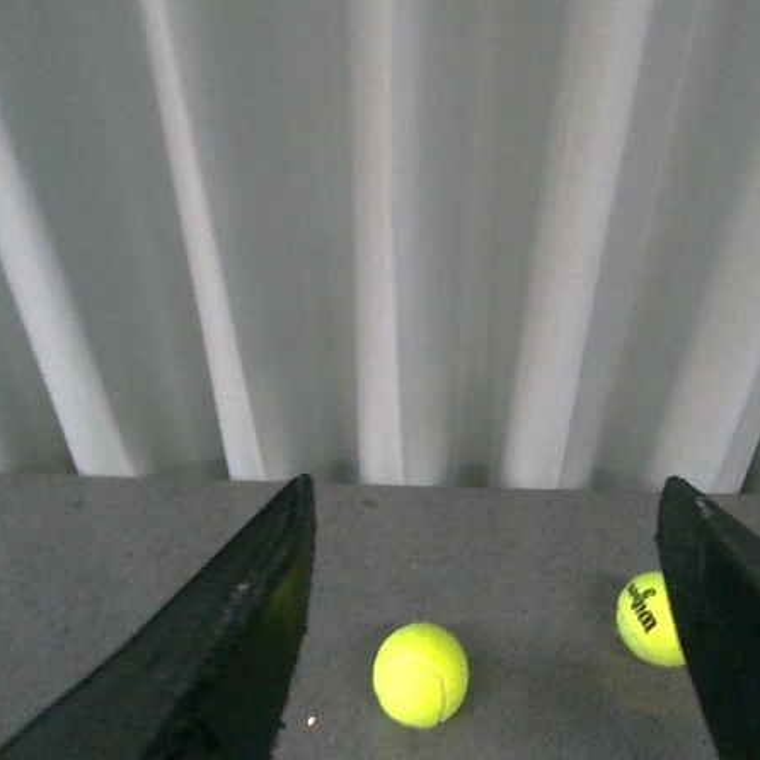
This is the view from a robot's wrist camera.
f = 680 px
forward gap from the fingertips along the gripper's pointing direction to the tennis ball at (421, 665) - 214 mm
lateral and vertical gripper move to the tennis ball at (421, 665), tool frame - left by 6 mm, down by 335 mm
